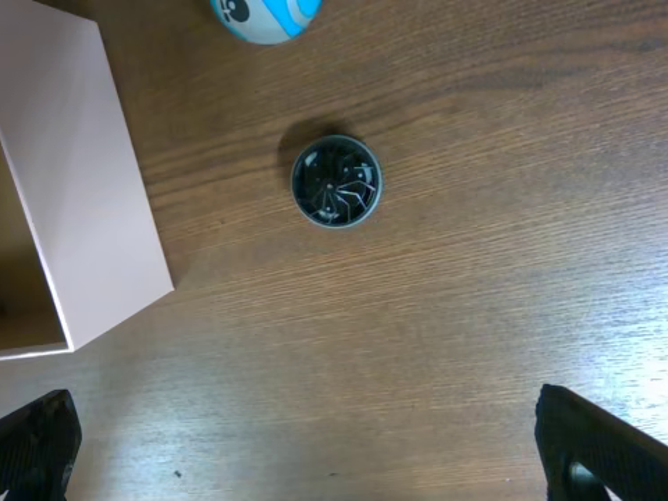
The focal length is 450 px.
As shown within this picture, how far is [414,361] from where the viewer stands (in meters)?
0.304

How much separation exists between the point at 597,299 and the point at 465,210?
9.1 cm

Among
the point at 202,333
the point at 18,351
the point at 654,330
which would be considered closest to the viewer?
the point at 18,351

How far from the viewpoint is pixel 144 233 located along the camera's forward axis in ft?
0.987

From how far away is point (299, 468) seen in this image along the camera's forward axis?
343mm

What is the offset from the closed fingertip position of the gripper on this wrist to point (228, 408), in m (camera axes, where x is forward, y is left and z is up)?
(0.248, 0.073, -0.087)

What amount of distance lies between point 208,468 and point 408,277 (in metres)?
0.231

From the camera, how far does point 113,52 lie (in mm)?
290

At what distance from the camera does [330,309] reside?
0.306m

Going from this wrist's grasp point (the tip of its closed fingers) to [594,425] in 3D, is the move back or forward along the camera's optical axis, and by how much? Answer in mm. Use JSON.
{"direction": "back", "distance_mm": 17}

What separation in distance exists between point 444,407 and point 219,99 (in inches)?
9.87

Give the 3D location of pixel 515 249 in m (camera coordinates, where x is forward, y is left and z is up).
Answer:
(0.275, -0.106, 0.000)

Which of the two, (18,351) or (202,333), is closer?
(18,351)

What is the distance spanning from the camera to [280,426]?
337 mm

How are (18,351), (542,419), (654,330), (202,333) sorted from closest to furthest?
(542,419) → (18,351) → (654,330) → (202,333)

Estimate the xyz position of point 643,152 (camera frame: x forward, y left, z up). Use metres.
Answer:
(0.251, -0.163, 0.052)

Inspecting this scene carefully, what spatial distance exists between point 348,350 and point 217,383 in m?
0.107

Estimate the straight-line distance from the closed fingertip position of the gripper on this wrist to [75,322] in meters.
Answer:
0.191

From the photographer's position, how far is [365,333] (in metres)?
0.306

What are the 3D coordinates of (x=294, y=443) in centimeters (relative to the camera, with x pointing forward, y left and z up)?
(33.8, 3.0, -14.5)

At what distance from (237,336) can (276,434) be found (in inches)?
3.28

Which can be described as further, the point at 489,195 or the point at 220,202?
the point at 220,202

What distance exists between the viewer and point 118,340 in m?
0.347

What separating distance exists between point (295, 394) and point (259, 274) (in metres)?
0.093

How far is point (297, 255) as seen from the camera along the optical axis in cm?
30.1

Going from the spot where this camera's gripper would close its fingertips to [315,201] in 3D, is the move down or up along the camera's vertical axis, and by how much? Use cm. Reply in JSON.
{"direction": "up", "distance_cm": 6.3}

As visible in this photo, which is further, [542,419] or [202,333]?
[202,333]
